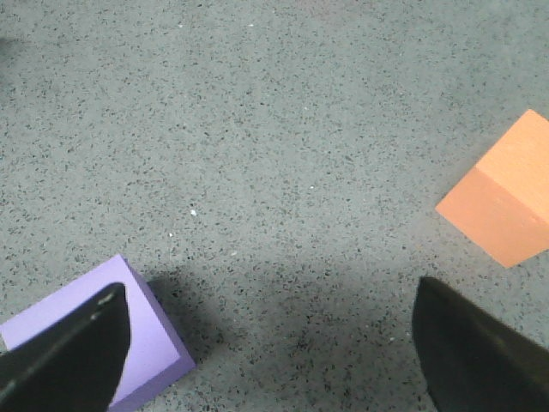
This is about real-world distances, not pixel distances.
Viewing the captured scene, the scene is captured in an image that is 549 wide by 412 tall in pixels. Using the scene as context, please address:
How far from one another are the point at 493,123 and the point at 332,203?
5.83 inches

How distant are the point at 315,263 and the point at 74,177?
17.4 centimetres

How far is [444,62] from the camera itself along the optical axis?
0.354m

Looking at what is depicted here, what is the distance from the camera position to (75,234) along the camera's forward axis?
27.4 centimetres

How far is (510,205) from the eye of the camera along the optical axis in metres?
0.240

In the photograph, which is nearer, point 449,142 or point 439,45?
point 449,142

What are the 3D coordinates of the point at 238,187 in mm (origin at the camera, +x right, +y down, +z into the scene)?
(-24, -6, 295)

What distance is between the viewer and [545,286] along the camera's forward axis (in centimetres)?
27.7

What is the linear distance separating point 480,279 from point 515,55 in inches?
8.10

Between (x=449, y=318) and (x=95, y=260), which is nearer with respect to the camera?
(x=449, y=318)

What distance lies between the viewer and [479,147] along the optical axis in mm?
320

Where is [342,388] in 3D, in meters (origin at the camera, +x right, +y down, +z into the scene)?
(0.041, 0.111, 0.245)

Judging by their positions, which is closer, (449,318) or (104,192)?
(449,318)

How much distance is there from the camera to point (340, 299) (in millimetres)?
266

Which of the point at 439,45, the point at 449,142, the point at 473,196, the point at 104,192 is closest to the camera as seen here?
the point at 473,196

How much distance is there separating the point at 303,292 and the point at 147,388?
10.7 centimetres

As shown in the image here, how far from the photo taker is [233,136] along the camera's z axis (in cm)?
31.2

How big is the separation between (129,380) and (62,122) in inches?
8.01

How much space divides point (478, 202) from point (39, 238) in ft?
0.903

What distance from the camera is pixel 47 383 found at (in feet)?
0.249

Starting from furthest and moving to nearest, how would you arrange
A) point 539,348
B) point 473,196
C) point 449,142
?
1. point 449,142
2. point 473,196
3. point 539,348

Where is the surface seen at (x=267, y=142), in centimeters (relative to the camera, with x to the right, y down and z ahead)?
(-0.3, -4.0, 31.2)

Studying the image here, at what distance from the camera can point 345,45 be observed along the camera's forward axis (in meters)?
0.356
